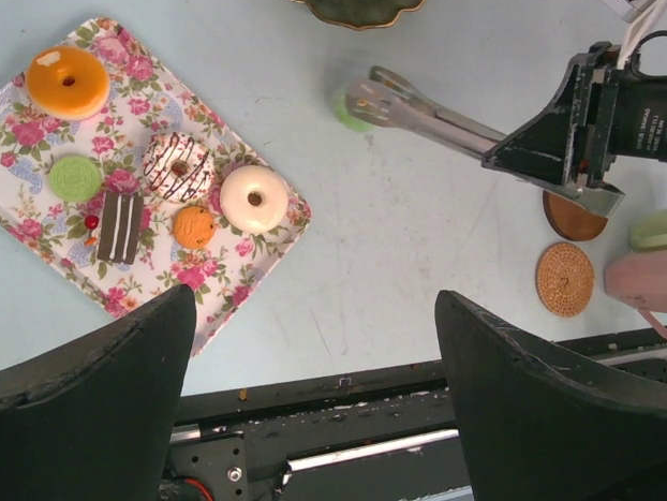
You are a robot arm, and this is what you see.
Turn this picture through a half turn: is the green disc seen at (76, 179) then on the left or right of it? right
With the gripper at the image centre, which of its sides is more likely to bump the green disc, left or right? left
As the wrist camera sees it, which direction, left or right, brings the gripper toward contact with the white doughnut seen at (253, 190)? left
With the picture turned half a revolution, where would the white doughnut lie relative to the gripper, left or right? right
